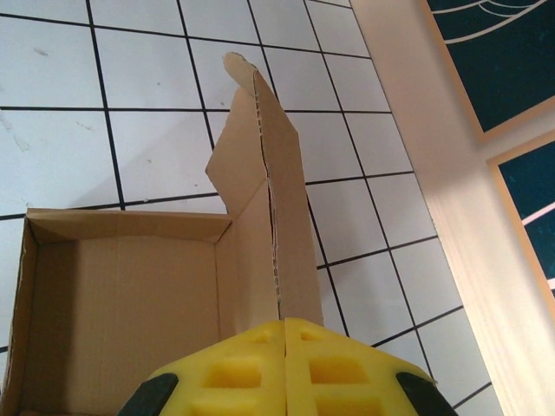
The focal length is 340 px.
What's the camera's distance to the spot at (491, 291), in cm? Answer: Roughly 42.9 centimetres.
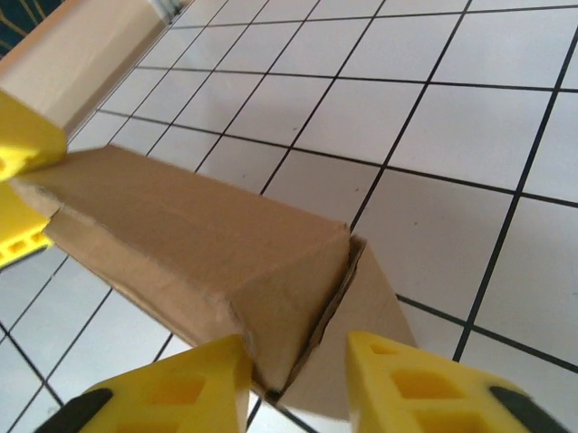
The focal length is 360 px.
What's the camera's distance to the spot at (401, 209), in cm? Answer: Roughly 27.4 centimetres.
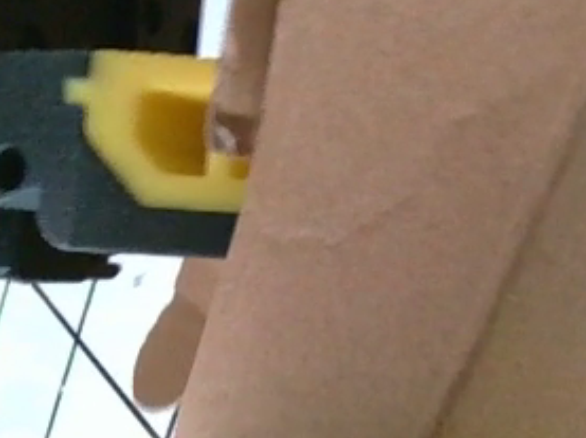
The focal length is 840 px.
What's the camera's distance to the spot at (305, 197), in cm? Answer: Roughly 7.4 centimetres.
